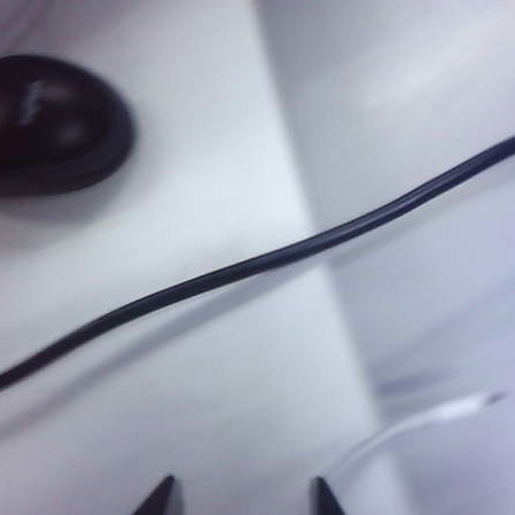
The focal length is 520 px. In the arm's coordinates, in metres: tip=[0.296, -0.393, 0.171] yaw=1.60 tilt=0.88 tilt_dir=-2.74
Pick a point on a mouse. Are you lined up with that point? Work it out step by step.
Mouse: pixel (34, 126)
Spot straight below the gripper: (371, 464)
Error right in the image ≈ -0.128 m
Error up in the image ≈ 0.128 m
Image right, in the arm's axes = (cos(yaw), sin(yaw)) = (cos(1.60), sin(1.60)) = (-0.029, 1.000)
Image up, in the arm's axes = (-sin(yaw), cos(yaw)) = (-1.000, -0.029)
Move = error right × image right + error up × image up = -0.128 × (-0.029, 1.000) + 0.128 × (-1.000, -0.029) = (-0.124, -0.132) m
Target = tip + move = (0.296, -0.393) + (-0.124, -0.132) = (0.172, -0.525) m
Length of the move = √((-0.124)² + (-0.132)²) = 0.181 m
Lined up (within 0.02 m)? 0.181 ≥ 0.02, so no
